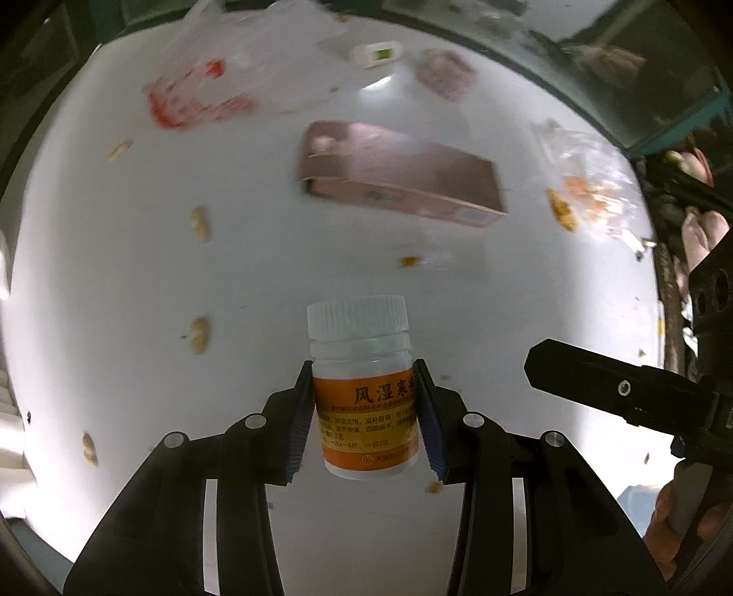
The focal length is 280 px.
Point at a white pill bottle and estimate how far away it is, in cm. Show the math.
Location: (360, 340)
Endpoints: (315, 392), (414, 382)
Apparent span = √((414 − 315)² + (392 − 382)²) = 100 px
Real span ≈ 3.7 cm
Depth = focal length × real span / apparent span = 280 × 3.7 / 100 = 10.4 cm
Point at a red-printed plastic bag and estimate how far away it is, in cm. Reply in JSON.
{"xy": [230, 73], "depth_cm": 13.1}
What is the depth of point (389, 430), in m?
0.093
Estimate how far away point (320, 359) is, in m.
0.099
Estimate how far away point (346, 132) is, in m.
0.182
